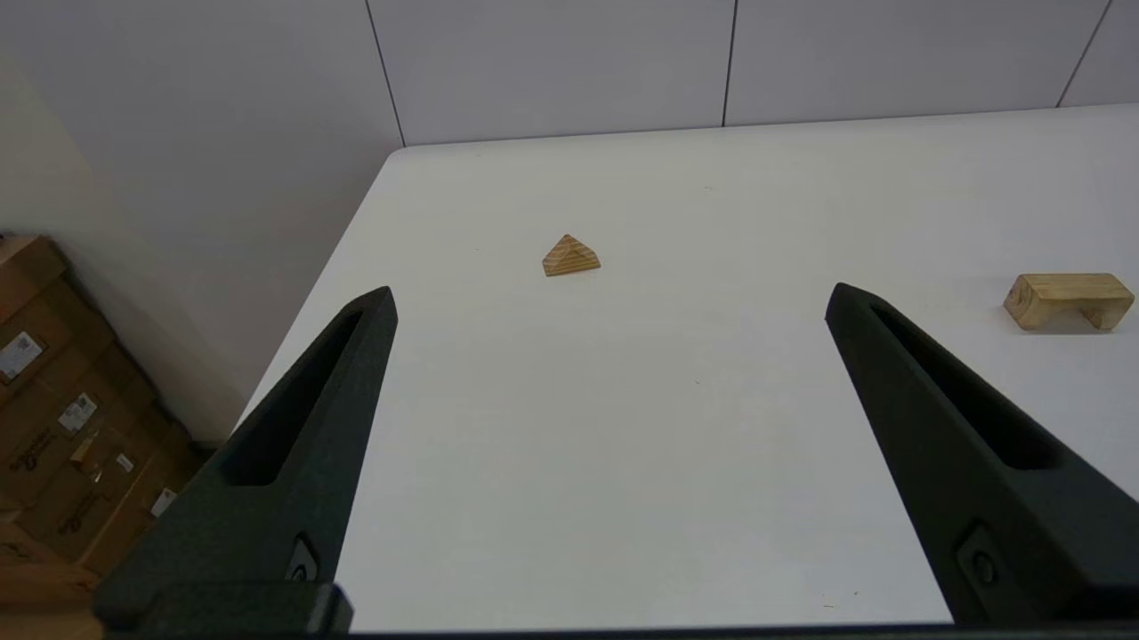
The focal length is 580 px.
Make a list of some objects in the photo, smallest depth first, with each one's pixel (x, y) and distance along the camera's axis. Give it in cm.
1. wooden bridge block: [1032, 300], 39.9 cm
2. wooden triangle block: [569, 255], 49.3 cm
3. brown cardboard box: [28, 264], 85.9 cm
4. brown cardboard box: [23, 409], 86.3 cm
5. brown cardboard box: [24, 533], 87.9 cm
6. brown cardboard box: [39, 332], 88.0 cm
7. brown cardboard box: [72, 508], 95.6 cm
8. brown cardboard box: [86, 408], 97.6 cm
9. brown cardboard box: [78, 579], 99.1 cm
10. brown cardboard box: [113, 364], 103.1 cm
11. brown cardboard box: [135, 396], 108.8 cm
12. brown cardboard box: [165, 475], 117.4 cm
13. brown cardboard box: [166, 435], 117.7 cm

